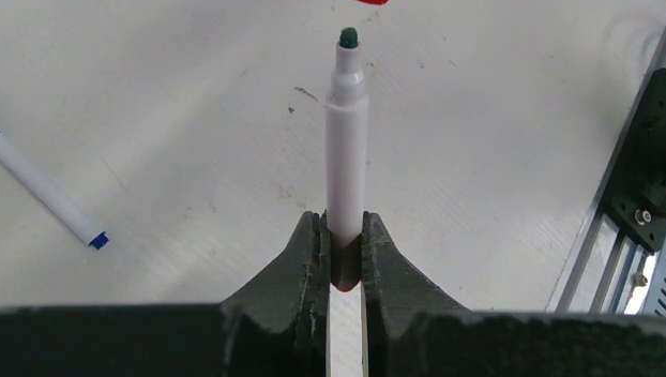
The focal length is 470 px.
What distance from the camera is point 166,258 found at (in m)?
0.25

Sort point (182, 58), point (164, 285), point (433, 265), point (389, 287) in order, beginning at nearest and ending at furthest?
point (389, 287) < point (164, 285) < point (182, 58) < point (433, 265)

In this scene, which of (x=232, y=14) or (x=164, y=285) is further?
(x=232, y=14)

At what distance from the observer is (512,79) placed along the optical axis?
37.6 cm

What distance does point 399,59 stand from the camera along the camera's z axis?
0.33 m

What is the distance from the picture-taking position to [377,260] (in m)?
0.10

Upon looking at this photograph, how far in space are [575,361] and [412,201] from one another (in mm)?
282

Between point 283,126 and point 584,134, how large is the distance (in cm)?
27.5

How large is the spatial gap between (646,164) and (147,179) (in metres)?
0.42

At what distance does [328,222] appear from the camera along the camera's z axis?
123mm

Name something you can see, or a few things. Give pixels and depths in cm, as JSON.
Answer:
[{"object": "blue-capped pen", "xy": [27, 177], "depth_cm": 22.6}, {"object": "white pen", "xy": [346, 152], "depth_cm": 10.3}]

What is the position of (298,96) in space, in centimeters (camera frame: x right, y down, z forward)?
(-2.2, -5.9, 29.6)

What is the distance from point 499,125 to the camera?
14.14 inches

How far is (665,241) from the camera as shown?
16.29 inches

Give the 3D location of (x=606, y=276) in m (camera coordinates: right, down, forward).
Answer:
(0.226, 0.073, 0.375)

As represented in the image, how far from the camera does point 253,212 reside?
26.9cm

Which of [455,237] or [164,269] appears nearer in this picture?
[164,269]

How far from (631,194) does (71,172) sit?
0.43 m
